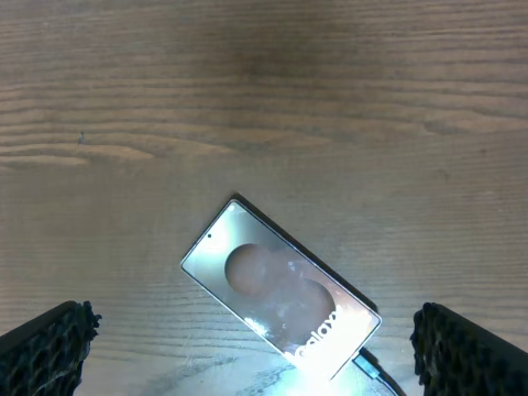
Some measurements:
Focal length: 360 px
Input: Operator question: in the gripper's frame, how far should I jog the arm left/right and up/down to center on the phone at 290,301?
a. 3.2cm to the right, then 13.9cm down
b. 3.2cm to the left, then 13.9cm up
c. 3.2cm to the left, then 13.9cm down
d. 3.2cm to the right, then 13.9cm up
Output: a.
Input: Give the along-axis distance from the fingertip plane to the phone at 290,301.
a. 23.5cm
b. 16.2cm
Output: b.
